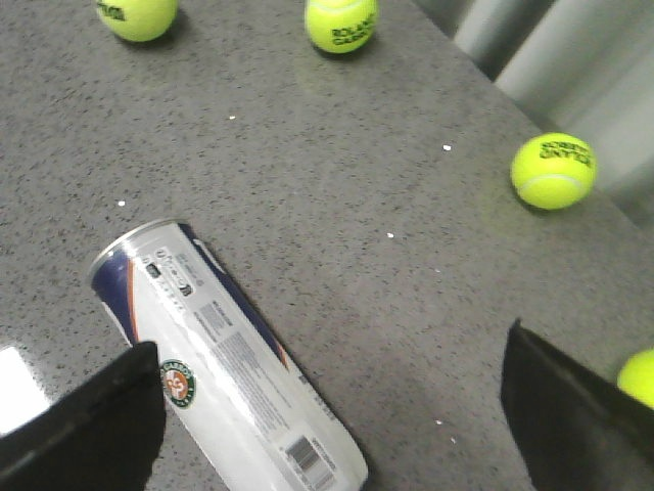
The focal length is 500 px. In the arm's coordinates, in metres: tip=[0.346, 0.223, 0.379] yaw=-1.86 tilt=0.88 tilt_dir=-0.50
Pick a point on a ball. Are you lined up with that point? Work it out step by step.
Ball: at (555, 166)
Where the gripper would land if lowered vertically: (254, 453)
Error right in the image ~ 0.237 m
Error up in the image ~ 0.219 m
Image right, in the arm's axes = (cos(yaw), sin(yaw)) = (cos(-1.86), sin(-1.86)) = (-0.285, -0.958)
Image up, in the arm's axes = (-sin(yaw), cos(yaw)) = (0.958, -0.285)
Move = error right * image right + error up * image up = 0.237 * (-0.285, -0.958) + 0.219 * (0.958, -0.285) = (0.142, -0.289) m
New position = tip + move = (0.346, 0.223) + (0.142, -0.289) = (0.488, -0.066) m
Length of the move = sqrt(0.142**2 + (-0.289)**2) = 0.322 m
Lined up (within 0.02 m)? 0.322 >= 0.02, so no
